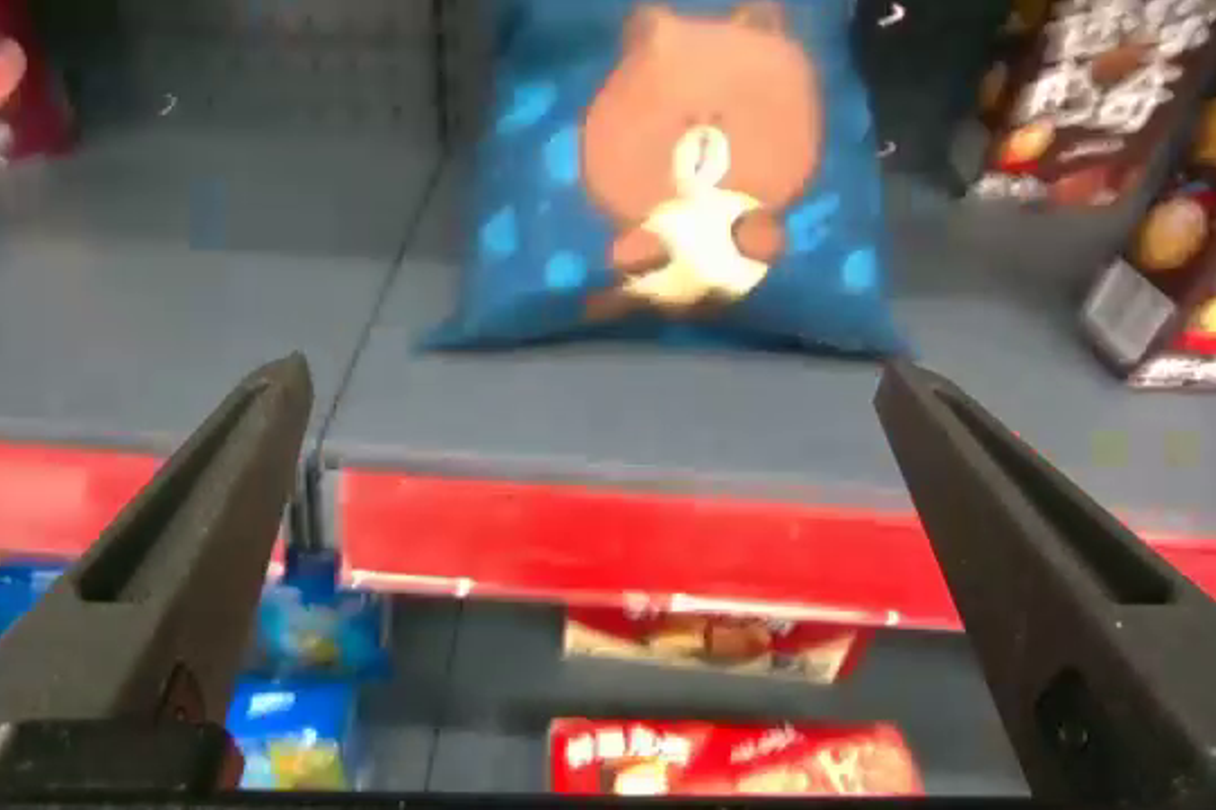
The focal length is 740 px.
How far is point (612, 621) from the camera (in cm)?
60.3
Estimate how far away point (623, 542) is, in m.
0.253
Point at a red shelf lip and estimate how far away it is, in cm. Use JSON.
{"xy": [463, 538], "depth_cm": 25.6}
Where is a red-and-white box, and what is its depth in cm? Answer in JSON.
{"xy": [619, 756], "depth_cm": 46.6}
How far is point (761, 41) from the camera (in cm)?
22.2
